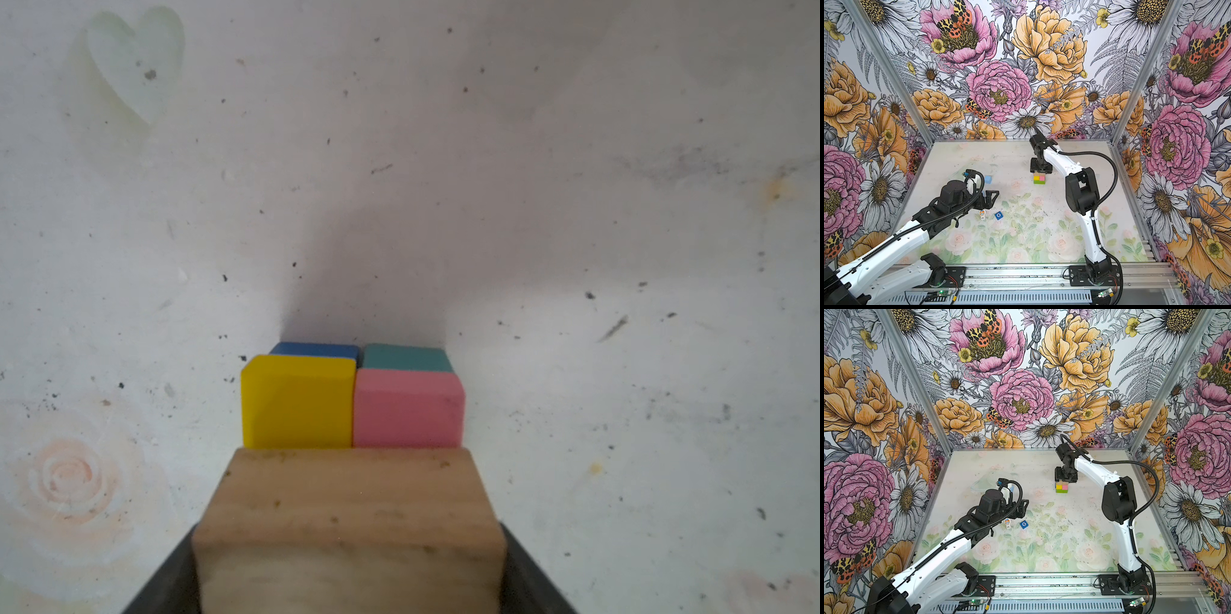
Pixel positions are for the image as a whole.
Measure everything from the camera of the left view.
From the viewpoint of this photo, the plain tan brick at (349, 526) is 79 mm away.
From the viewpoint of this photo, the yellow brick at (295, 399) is 103 mm away.
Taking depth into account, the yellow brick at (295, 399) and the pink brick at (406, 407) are 29 mm apart.
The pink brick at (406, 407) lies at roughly 105 mm from the camera.
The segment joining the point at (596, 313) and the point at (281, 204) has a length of 114 mm.
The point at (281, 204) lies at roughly 136 mm from the camera.
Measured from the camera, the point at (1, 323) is 136 mm away.
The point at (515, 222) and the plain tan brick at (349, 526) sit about 103 mm from each other.
